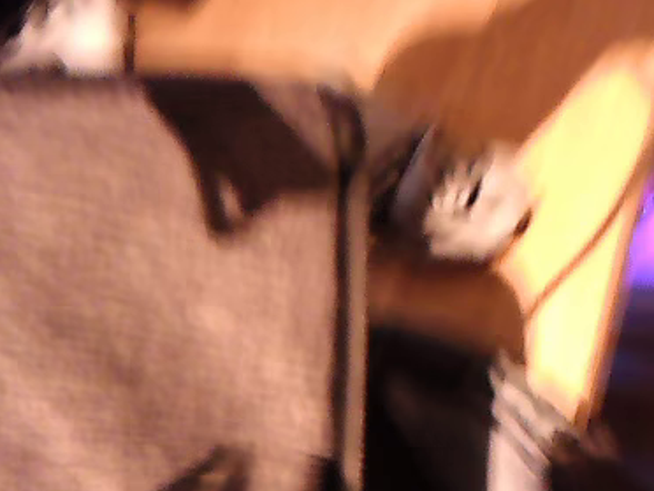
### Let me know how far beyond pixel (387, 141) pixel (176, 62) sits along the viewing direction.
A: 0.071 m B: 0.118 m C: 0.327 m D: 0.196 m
D

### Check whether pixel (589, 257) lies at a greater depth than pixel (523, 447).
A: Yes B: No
A

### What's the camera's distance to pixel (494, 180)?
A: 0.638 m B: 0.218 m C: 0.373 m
C

